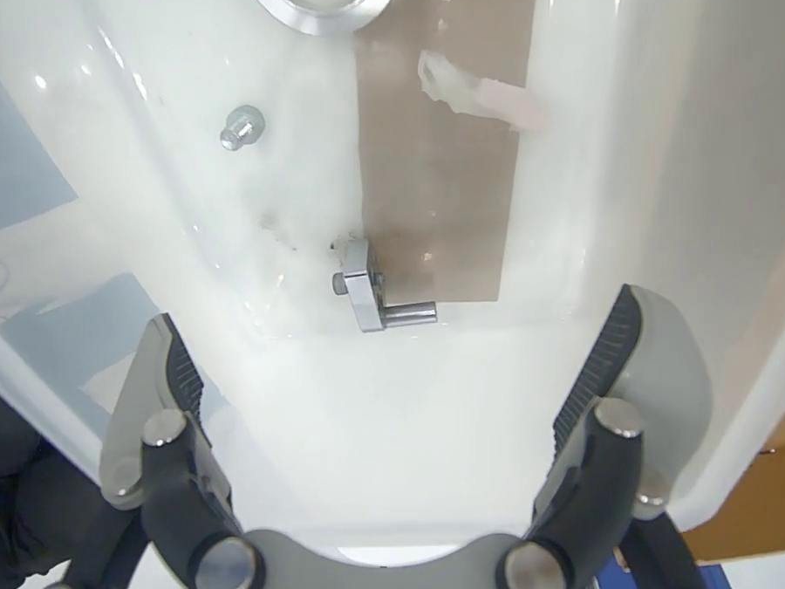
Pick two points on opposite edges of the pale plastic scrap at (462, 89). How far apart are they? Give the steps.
True span ~ 4.7 cm
Opposite edges: (418, 72), (537, 119)
Apparent span = sqrt((537 - 418)**2 + (119 - 72)**2) = 128 px
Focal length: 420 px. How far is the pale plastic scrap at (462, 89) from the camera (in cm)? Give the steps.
Distance = focal length * true span / apparent span = 420 * 4.7 / 128 = 15.4 cm
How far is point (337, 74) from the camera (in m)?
0.145
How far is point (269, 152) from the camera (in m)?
0.163
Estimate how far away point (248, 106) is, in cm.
15.2
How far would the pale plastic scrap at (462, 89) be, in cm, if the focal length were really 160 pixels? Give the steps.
Distance = focal length * true span / apparent span = 160 * 4.7 / 128 = 5.9 cm
